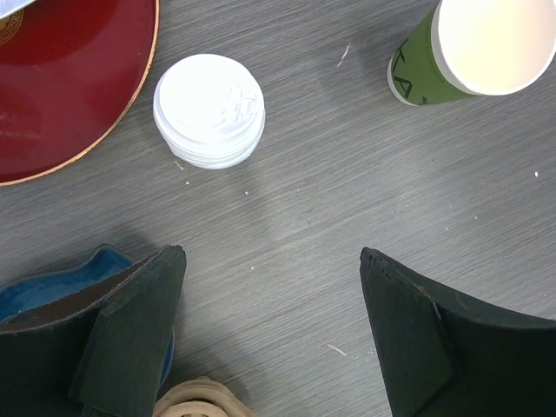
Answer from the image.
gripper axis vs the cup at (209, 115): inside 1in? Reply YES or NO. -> NO.
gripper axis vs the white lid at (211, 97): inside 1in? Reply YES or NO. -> NO.
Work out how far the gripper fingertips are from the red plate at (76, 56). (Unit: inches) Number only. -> 10.7
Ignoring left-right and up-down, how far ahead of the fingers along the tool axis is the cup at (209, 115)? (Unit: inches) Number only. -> 5.9
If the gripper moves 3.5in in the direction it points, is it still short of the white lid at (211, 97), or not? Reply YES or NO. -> YES.
